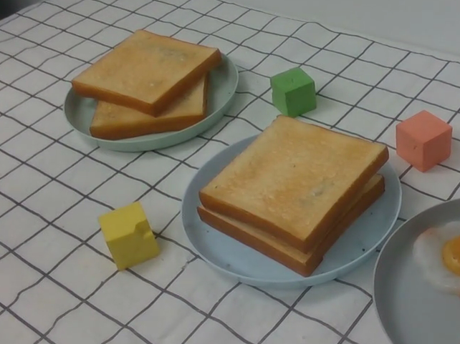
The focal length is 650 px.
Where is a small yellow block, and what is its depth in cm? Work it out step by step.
Location: (132, 246)
Endpoints: (118, 209), (139, 263)
Size in pixels = √((139 - 118)² + (263 - 209)²) = 58 px
Actual size ≈ 4.7 cm
Distance from the camera = focal length · actual size / size in pixels = 650 · 4.7 / 58 = 52.7 cm
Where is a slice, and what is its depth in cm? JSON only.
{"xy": [139, 78], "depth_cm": 68.9}
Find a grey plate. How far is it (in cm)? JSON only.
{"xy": [429, 317], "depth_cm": 46.0}
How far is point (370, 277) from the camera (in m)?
0.494
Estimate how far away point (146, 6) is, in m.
0.901
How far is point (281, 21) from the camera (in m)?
0.823
